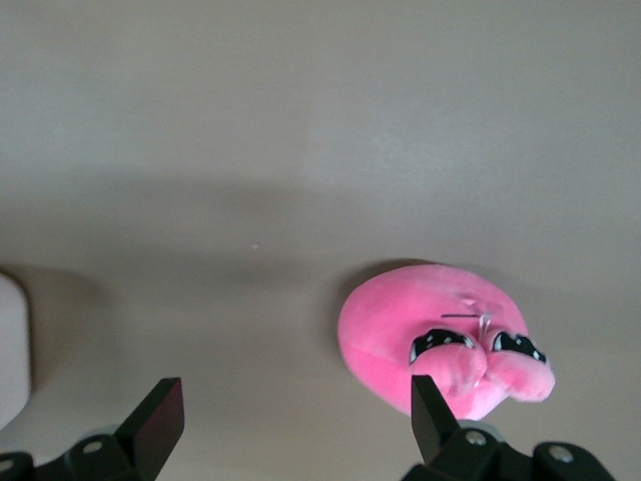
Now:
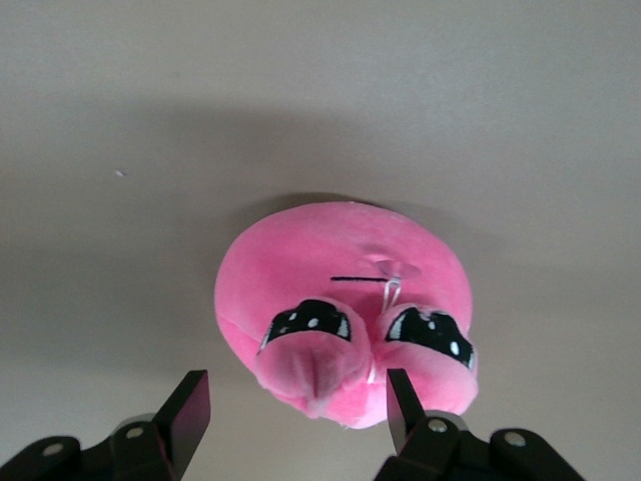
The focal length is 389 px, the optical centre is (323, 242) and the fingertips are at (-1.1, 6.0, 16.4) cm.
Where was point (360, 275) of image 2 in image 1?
[460, 313]
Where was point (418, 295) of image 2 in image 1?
[500, 325]
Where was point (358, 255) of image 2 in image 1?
[455, 299]
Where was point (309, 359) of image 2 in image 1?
[455, 360]
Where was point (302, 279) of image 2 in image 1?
[421, 317]
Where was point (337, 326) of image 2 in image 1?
[464, 341]
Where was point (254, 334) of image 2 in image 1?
[389, 356]
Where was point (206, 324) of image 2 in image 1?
[316, 364]
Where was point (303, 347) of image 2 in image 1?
[446, 354]
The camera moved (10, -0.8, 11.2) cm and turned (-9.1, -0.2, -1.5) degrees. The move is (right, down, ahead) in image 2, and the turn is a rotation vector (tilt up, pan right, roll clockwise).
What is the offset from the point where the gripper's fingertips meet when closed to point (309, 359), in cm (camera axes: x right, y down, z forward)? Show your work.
In image 1: (455, 360)
Lens distortion: small
Corrected for the turn = (455, 360) rotated by (9.1, 0.2, 1.5) degrees = (450, 298)
Parallax in x = 450 - 309 = 141 px
Pixels from centre = 450 - 323 = 127 px
Depth = (focal length · move right - pixels from centre · move ahead) / parallax = (389 · 10 - 127 · 11.2) / 141 = (3890 - 1422.4) / 141 = 2467.6 / 141 = 17.5 cm
Right of the camera = (x - centre x) · depth / focal length = (309 - 323) · 17.5 / 389 = -0.6 cm
Down from the camera = (y - centre y) · depth / focal length = (359 - 242) · 17.5 / 389 = 5.3 cm
From the fingertips = (right, down, depth) - fingertips = (-0.6, 5.3, 17.5) - (-1.1, 6.0, 16.4) = (0.5, -0.7, 1.1) cm
Is that point where the fingertips would close? maybe
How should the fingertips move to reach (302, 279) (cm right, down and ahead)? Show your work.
In image 1: (421, 317)
Lens distortion: small
Corrected for the turn = (421, 317) rotated by (9.1, 0.2, 1.5) degrees = (419, 257)
Parallax in x = 419 - 302 = 117 px
Pixels from centre = 419 - 323 = 96 px
Depth = (focal length · move right - pixels from centre · move ahead) / parallax = (389 · 10 - 96 · 11.2) / 117 = (3890 - 1075.2) / 117 = 2814.8 / 117 = 24.1 cm
Right of the camera = (x - centre x) · depth / focal length = (302 - 323) · 24.1 / 389 = -1.3 cm
Down from the camera = (y - centre y) · depth / focal length = (279 - 242) · 24.1 / 389 = 2.3 cm
From the fingertips = (right, down, depth) - fingertips = (-1.3, 2.3, 24.1) - (-1.1, 6.0, 16.4) = (-0.2, -3.7, 7.7) cm
Is that point where the fingertips would close? no
